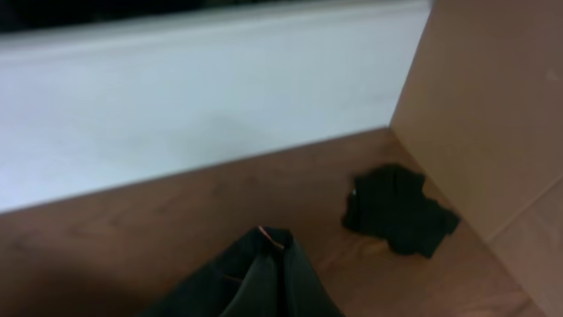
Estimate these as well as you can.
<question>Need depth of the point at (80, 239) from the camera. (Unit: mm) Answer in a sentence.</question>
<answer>Looking through the camera, the point at (80, 239) is about 654 millimeters away.</answer>
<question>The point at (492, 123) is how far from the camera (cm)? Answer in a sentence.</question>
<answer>The distance between the lens and the point at (492, 123) is 58.4 centimeters.</answer>
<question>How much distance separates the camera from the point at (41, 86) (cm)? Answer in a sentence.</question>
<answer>Relative to the camera, the point at (41, 86) sits at a depth of 52.5 centimeters.</answer>
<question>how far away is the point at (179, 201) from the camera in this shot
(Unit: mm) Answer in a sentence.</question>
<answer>From the lens, the point at (179, 201) is about 724 millimeters away.</answer>
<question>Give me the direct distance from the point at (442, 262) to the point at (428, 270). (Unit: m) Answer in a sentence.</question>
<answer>From the point at (442, 262) to the point at (428, 270) it is 0.040 meters.</answer>
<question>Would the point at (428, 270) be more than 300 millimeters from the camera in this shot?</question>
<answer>yes</answer>
